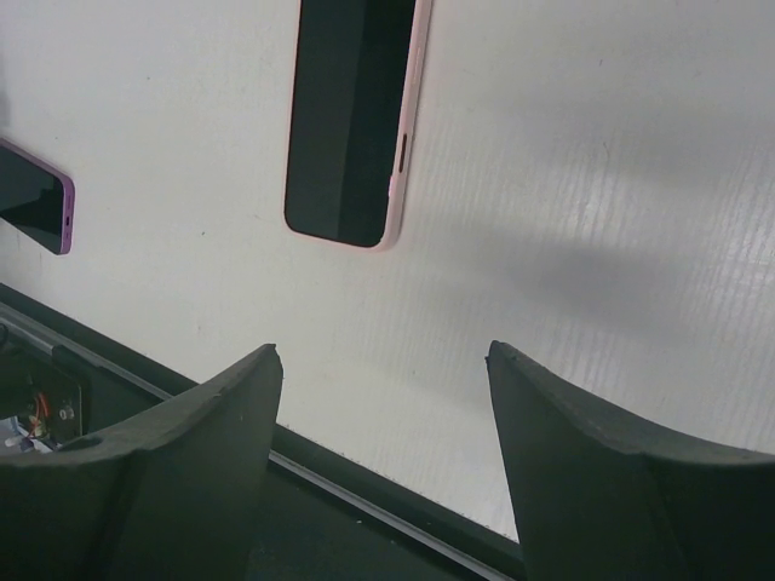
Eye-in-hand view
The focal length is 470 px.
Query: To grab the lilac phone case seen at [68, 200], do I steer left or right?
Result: left
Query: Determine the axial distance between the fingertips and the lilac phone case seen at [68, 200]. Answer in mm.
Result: ~234 mm
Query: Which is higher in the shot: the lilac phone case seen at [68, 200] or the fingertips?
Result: the lilac phone case seen at [68, 200]
